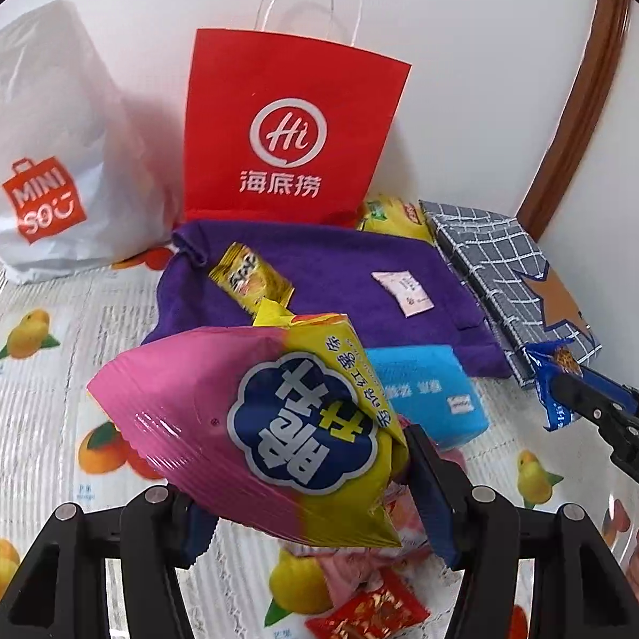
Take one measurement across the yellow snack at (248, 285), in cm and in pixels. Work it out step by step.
True size: about 4.6 cm
Edge pixels: (236, 300), (267, 264)
Apparent size = sqrt((267 - 236)^2 + (300 - 264)^2) = 48 px
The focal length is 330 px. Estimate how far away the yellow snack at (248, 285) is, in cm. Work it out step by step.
Distance from the camera = focal length * true size / apparent size = 330 * 4.6 / 48 = 31.6 cm
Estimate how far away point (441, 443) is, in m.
0.225
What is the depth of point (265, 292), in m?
0.298
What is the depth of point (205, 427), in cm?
7.1
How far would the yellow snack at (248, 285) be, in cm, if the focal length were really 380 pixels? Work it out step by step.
Distance from the camera = focal length * true size / apparent size = 380 * 4.6 / 48 = 36.4 cm
